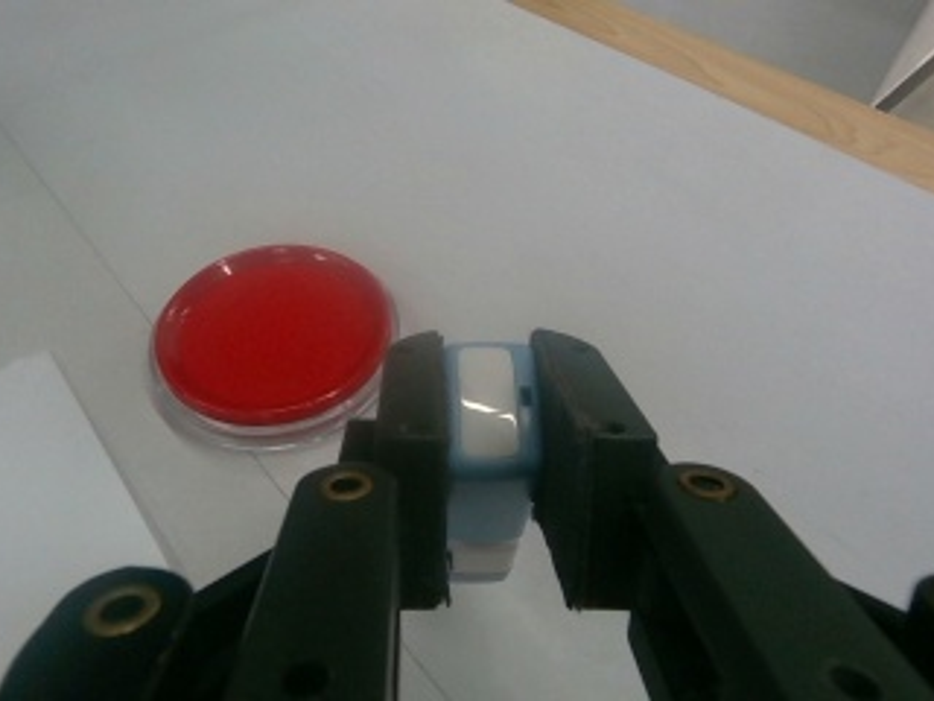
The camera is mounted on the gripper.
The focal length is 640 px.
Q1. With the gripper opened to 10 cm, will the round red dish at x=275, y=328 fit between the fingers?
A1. yes

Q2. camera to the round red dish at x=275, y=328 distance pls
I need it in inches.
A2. 8.2 in

